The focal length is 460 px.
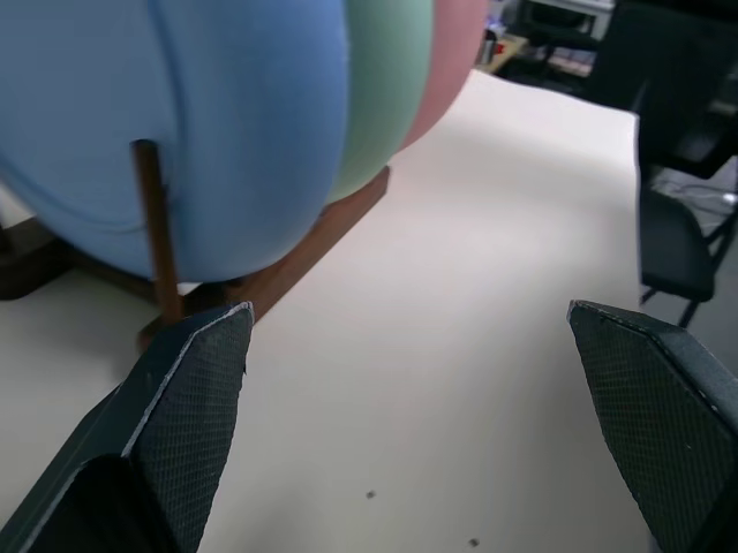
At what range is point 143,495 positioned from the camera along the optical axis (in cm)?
5.8

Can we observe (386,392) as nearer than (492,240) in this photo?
Yes

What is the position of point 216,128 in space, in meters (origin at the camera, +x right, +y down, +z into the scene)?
(-0.041, -0.040, 0.122)

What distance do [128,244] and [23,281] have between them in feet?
0.242

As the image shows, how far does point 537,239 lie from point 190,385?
0.279m

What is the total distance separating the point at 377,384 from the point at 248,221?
0.089 m

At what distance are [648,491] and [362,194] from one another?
0.773 ft

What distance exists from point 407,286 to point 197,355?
181 millimetres

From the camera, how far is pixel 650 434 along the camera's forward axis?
7.2cm

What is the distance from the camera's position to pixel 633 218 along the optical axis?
13.99 inches

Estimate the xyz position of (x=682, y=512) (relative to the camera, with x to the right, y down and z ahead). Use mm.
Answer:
(45, 34, 65)

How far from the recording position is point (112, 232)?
0.167 meters

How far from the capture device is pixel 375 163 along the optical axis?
214mm

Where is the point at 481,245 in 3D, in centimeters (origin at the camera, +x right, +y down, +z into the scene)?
(7.1, -2.0, 29.0)

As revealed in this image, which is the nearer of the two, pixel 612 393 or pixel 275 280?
pixel 612 393

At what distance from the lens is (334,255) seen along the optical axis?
0.855 feet

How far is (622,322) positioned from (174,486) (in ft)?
0.257

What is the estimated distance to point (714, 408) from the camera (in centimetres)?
6.0

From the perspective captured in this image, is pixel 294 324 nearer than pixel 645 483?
No

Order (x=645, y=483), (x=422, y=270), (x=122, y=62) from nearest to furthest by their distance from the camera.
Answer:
(x=645, y=483) → (x=122, y=62) → (x=422, y=270)

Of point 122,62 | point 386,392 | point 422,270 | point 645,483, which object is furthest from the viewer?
point 422,270

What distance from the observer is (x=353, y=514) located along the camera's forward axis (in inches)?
5.80

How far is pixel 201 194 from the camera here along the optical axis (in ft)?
0.451
